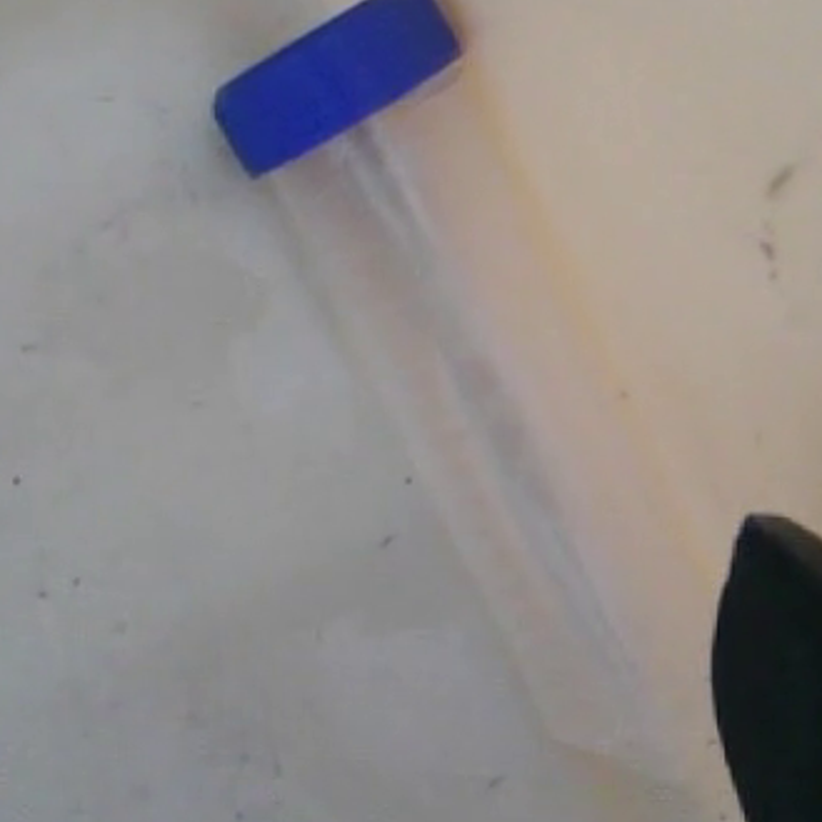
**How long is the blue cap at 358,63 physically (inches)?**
It's about 1.3 in long.

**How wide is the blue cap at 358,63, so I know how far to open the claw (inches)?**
It measures about 0.5 in.

